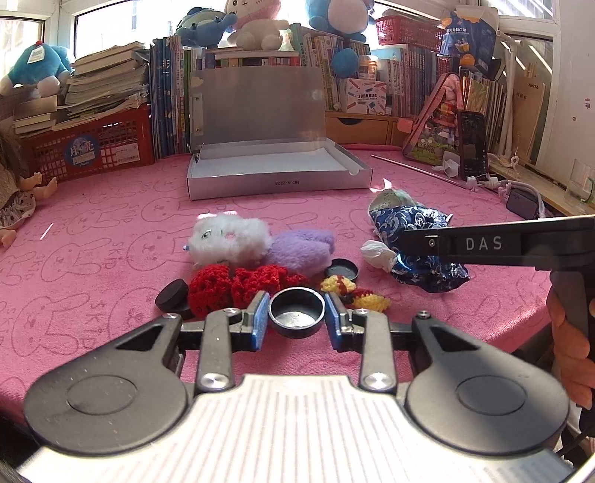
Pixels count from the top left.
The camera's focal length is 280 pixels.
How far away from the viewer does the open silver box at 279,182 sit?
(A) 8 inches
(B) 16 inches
(B)
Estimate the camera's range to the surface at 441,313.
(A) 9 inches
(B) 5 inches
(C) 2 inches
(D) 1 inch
(A)
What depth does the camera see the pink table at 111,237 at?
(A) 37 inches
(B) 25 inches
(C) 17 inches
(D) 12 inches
(D)
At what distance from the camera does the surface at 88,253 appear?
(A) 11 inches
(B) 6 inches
(A)
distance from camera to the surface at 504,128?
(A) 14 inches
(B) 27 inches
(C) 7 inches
(B)
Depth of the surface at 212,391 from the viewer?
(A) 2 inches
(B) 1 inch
(A)
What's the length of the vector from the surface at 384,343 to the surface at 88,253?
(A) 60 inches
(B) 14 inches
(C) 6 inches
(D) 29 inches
(B)
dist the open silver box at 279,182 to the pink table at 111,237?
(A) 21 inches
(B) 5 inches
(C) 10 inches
(C)
